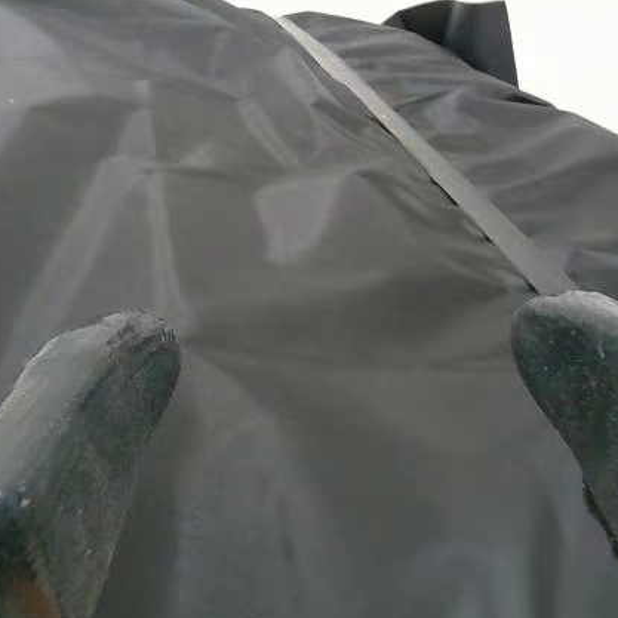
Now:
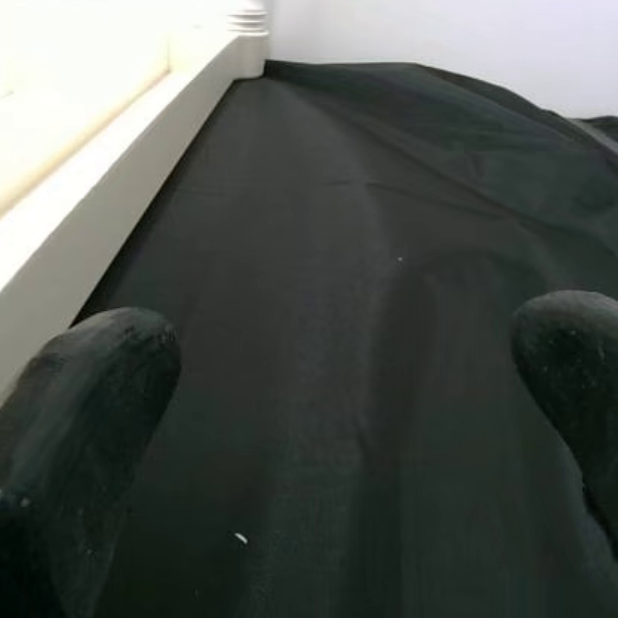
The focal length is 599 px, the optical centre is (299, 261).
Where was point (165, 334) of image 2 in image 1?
on the gripper
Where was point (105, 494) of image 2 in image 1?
on the gripper
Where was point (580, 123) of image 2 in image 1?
[278, 17]
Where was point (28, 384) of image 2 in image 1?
on the gripper
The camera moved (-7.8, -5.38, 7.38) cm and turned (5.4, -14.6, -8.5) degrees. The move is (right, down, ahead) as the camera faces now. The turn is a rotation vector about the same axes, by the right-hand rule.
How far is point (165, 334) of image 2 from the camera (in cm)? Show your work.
In image 1: it moves with the camera, so can't triangulate
Depth by eye ≈ 9.7 cm
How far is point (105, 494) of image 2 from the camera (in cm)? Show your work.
In image 1: it moves with the camera, so can't triangulate
Depth by eye ≈ 7.5 cm
